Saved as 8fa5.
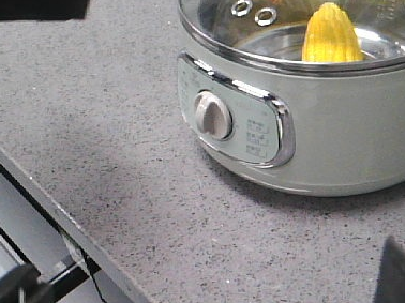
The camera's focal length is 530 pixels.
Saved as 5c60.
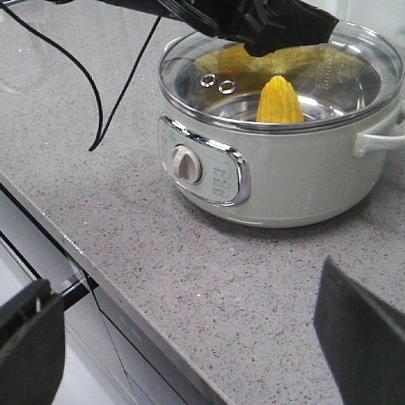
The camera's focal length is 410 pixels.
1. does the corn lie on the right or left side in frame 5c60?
right
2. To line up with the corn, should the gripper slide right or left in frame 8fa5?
right
